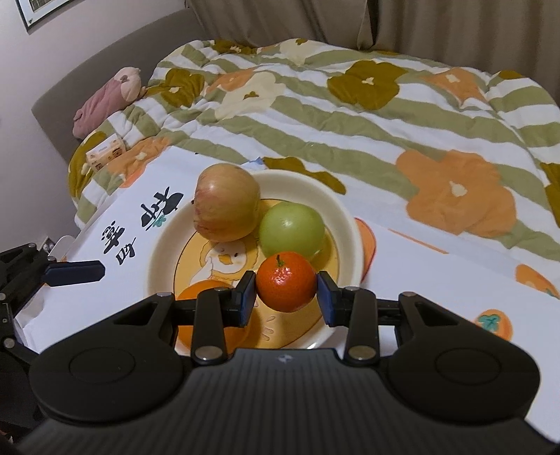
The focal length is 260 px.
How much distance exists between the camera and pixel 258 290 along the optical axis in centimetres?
13.0

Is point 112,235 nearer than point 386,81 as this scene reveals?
Yes

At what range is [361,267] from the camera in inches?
7.49

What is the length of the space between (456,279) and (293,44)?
122.3cm

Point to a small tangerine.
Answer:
(286, 282)

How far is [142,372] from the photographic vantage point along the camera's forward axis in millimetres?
44

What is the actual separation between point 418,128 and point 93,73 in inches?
54.87

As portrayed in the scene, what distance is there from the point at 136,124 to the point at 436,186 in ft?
3.393

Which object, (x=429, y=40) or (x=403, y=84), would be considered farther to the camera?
(x=429, y=40)

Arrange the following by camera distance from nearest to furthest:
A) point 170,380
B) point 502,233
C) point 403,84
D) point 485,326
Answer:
point 170,380
point 485,326
point 502,233
point 403,84

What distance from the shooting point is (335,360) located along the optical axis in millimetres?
55

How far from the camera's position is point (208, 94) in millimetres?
929

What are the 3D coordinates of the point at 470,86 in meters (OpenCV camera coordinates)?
(0.647, -0.450, 0.647)

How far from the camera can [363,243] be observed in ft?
0.773

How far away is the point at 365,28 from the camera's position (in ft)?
2.630

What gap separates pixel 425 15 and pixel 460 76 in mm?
323

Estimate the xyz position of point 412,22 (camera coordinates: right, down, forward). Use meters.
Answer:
(0.535, -0.809, 0.760)

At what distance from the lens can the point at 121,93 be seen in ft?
2.810
